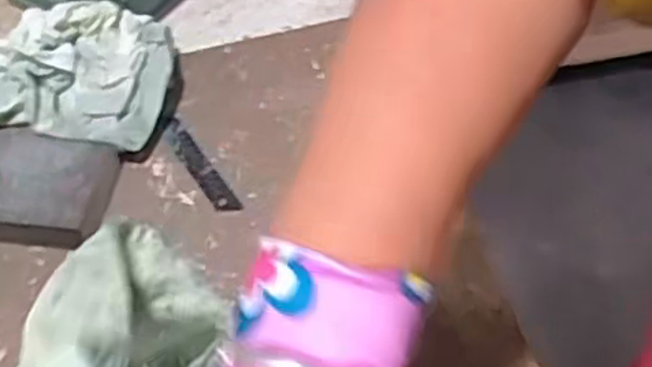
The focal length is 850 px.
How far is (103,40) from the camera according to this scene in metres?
0.567

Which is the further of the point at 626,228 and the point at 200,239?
the point at 626,228

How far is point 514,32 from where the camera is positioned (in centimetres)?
27.6

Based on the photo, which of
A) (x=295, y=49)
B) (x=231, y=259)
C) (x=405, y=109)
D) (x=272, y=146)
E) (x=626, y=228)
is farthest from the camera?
(x=626, y=228)

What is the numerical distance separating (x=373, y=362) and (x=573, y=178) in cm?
137.1

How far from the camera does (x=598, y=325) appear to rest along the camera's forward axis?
5.321 feet

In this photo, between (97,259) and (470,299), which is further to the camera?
(470,299)

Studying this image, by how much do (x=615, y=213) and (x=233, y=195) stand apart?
1.183 m

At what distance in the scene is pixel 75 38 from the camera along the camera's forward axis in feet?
1.877

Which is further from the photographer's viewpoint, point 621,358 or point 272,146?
point 621,358

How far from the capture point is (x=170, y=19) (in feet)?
2.233

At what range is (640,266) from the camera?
159.3 cm

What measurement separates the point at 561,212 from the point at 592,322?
0.223m

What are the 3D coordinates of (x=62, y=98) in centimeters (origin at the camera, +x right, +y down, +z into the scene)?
(-17.7, -5.7, 56.2)

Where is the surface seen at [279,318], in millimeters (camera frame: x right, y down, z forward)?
(-13, 39, 246)

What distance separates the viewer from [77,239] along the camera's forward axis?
499mm

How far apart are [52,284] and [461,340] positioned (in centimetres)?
21.4

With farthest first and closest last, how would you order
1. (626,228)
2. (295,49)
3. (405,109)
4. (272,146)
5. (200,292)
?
(626,228)
(295,49)
(272,146)
(200,292)
(405,109)

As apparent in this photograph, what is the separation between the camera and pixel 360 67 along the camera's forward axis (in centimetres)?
28.4

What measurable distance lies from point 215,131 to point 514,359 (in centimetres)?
24.1

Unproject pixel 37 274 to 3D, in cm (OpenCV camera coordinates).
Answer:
(-17.3, 5.5, 50.2)

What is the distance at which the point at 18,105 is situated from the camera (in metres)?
0.570

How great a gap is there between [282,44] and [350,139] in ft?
1.186
